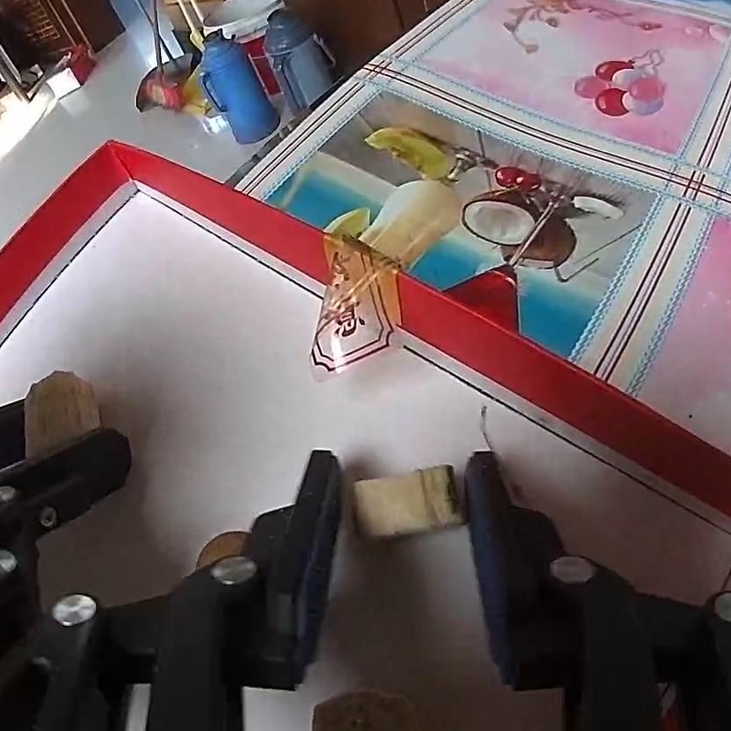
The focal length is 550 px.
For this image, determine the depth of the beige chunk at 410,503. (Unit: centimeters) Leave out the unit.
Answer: 11.4
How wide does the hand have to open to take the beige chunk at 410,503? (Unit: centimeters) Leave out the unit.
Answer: 1.3
